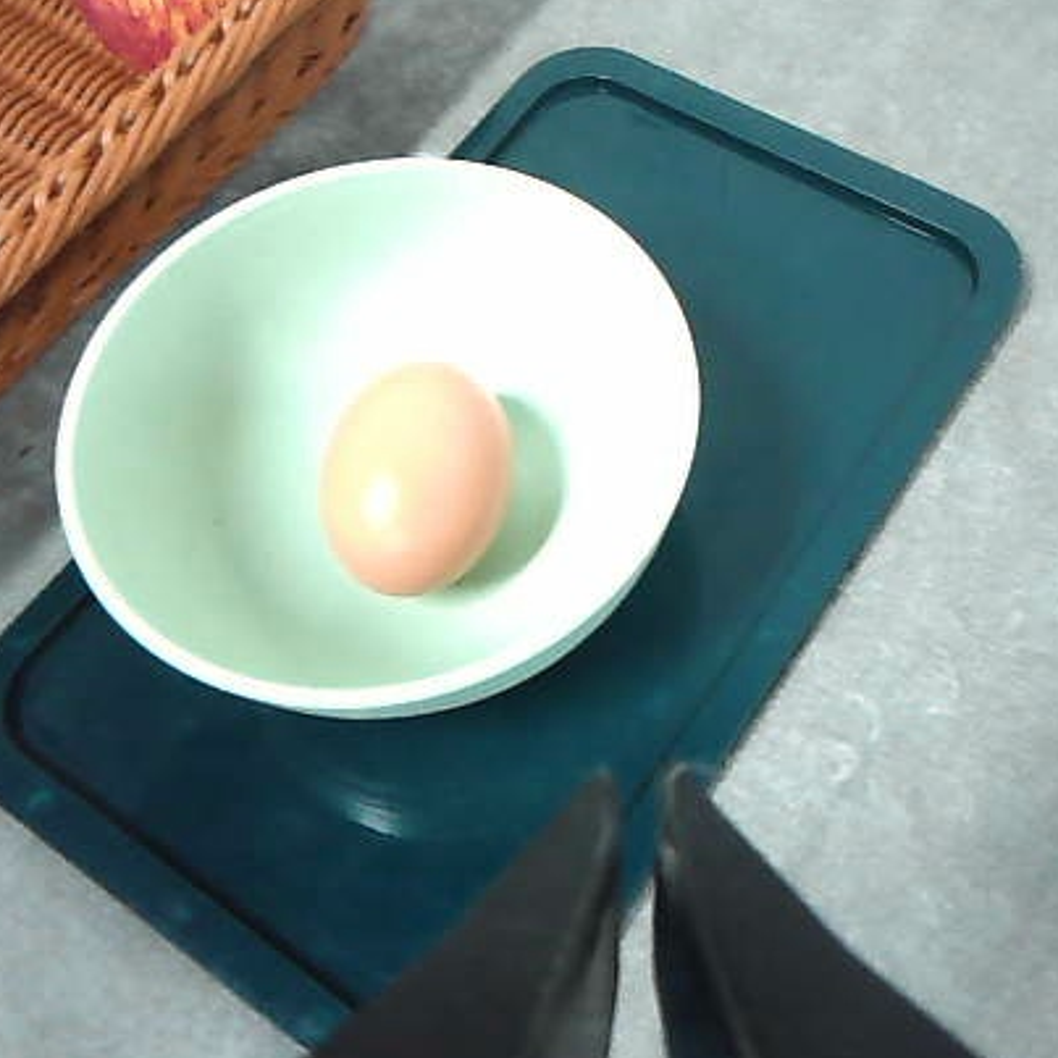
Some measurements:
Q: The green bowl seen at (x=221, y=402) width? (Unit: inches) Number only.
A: 5.1
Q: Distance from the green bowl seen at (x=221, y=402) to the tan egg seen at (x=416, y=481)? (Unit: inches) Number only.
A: 2.3
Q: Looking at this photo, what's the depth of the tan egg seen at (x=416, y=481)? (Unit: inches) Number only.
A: 10.3
